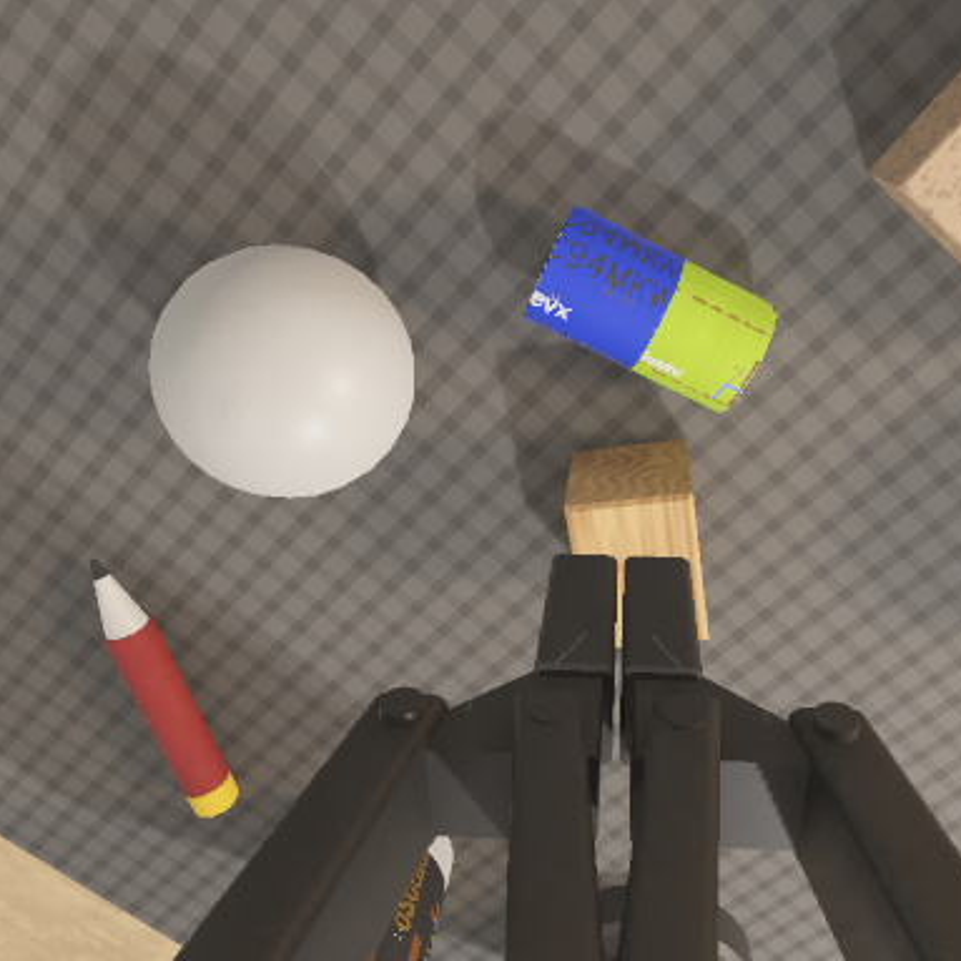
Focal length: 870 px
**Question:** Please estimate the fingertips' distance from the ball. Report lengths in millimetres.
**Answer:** 119 mm.

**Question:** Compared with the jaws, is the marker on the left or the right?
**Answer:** Left.

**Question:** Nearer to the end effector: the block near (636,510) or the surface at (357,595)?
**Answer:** The block near (636,510).

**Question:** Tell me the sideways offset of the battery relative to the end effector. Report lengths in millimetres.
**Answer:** 6 mm to the right.

